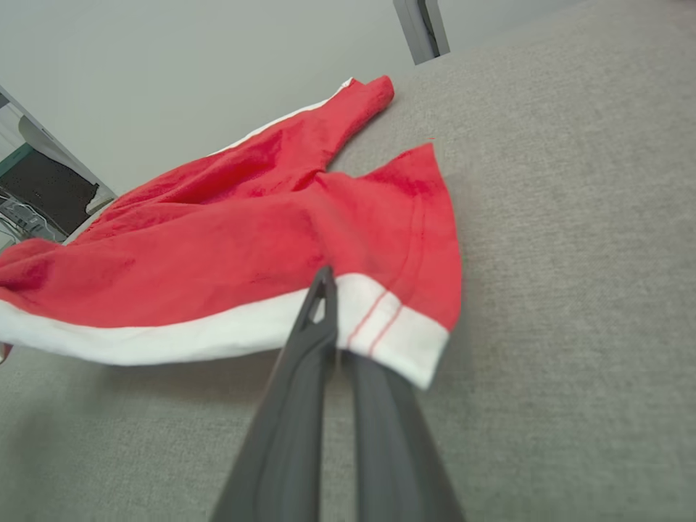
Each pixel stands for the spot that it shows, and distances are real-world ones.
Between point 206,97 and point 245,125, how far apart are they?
0.101 metres

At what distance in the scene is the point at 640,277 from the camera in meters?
0.123

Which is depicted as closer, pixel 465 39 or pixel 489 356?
pixel 489 356

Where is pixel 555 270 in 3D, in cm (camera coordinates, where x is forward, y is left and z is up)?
(13.8, -8.0, -0.4)

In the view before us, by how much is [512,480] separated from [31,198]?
7.196 ft

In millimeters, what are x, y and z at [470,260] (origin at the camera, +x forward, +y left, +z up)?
(158, -54, 0)

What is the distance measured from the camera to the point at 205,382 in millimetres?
190

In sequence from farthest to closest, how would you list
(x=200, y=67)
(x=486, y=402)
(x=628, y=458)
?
1. (x=200, y=67)
2. (x=486, y=402)
3. (x=628, y=458)

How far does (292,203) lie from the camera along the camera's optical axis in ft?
0.552

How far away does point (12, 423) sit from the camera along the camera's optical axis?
0.856 feet

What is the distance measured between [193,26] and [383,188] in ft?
2.360

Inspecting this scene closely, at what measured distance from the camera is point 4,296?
0.167 meters

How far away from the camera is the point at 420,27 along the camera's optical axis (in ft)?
1.994

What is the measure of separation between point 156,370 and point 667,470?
235mm

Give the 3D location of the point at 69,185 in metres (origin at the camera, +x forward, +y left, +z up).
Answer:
(1.811, 1.464, 0.394)

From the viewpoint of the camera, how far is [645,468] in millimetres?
95

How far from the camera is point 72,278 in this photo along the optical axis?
178 millimetres

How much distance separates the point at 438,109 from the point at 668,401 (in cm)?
22.1

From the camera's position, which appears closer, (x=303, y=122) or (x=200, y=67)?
(x=303, y=122)

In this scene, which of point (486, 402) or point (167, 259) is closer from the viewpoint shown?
point (486, 402)

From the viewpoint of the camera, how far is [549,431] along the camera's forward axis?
11.0 centimetres

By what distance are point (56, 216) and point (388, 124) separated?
2.032m

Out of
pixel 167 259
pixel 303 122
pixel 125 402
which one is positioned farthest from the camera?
pixel 303 122
